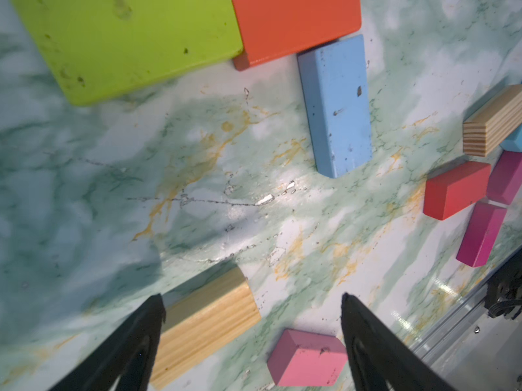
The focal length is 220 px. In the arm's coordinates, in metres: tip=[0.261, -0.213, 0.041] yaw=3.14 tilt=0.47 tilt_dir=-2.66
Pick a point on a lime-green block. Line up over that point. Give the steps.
Lime-green block: pixel (127, 44)
Going straight down, the gripper lands at: (230, 277)
Gap right in the picture ≈ -0.035 m
Gap up in the picture ≈ 0.095 m
Picture right, in the arm's axes = (cos(yaw), sin(yaw)) = (cos(3.14), sin(3.14)) = (-1.000, 0.002)
Picture up, in the arm's axes = (-sin(yaw), cos(yaw)) = (-0.002, -1.000)
Move = gap right * picture right + gap up * picture up = -0.035 * (-1.000, 0.002) + 0.095 * (-0.002, -1.000) = (0.035, -0.095) m
Target = tip + move = (0.261, -0.213) + (0.035, -0.095) = (0.296, -0.308) m
Length of the move = sqrt(0.035^2 + (-0.095)^2) = 0.101 m
Lined up to begin with (within 0.02 m)? 0.101 >= 0.02, so no
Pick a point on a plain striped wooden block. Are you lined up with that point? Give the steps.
Plain striped wooden block: pixel (206, 325)
Going straight down, the gripper lands at: (230, 277)
Gap right in the picture ≈ -0.015 m
Gap up in the picture ≈ -0.020 m
Picture right, in the arm's axes = (cos(yaw), sin(yaw)) = (cos(3.14), sin(3.14)) = (-1.000, 0.002)
Picture up, in the arm's axes = (-sin(yaw), cos(yaw)) = (-0.002, -1.000)
Move = gap right * picture right + gap up * picture up = -0.015 * (-1.000, 0.002) + (-0.020) * (-0.002, -1.000) = (0.015, 0.020) m
Target = tip + move = (0.261, -0.213) + (0.015, 0.020) = (0.276, -0.193) m
Length of the move = sqrt(0.015^2 + 0.020^2) = 0.025 m
Lined up (within 0.02 m)? 0.025 >= 0.02, so no
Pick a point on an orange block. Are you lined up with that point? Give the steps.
Orange block: pixel (294, 27)
Going straight down, the gripper lands at: (230, 277)
Gap right in the picture ≈ 0.026 m
Gap up in the picture ≈ 0.107 m
Picture right, in the arm's axes = (cos(yaw), sin(yaw)) = (cos(3.14), sin(3.14)) = (-1.000, 0.002)
Picture up, in the arm's axes = (-sin(yaw), cos(yaw)) = (-0.002, -1.000)
Move = gap right * picture right + gap up * picture up = 0.026 * (-1.000, 0.002) + 0.107 * (-0.002, -1.000) = (-0.026, -0.107) m
Target = tip + move = (0.261, -0.213) + (-0.026, -0.107) = (0.235, -0.320) m
Length of the move = sqrt((-0.026)^2 + (-0.107)^2) = 0.110 m
Lined up (within 0.02 m)? 0.110 >= 0.02, so no
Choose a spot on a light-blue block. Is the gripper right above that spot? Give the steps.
Light-blue block: pixel (338, 108)
Going straight down, the gripper lands at: (230, 277)
Gap right in the picture ≈ 0.054 m
Gap up in the picture ≈ 0.078 m
Picture right, in the arm's axes = (cos(yaw), sin(yaw)) = (cos(3.14), sin(3.14)) = (-1.000, 0.002)
Picture up, in the arm's axes = (-sin(yaw), cos(yaw)) = (-0.002, -1.000)
Move = gap right * picture right + gap up * picture up = 0.054 * (-1.000, 0.002) + 0.078 * (-0.002, -1.000) = (-0.054, -0.078) m
Target = tip + move = (0.261, -0.213) + (-0.054, -0.078) = (0.207, -0.291) m
Length of the move = sqrt((-0.054)^2 + (-0.078)^2) = 0.095 m
Lined up (within 0.02 m)? 0.095 >= 0.02, so no
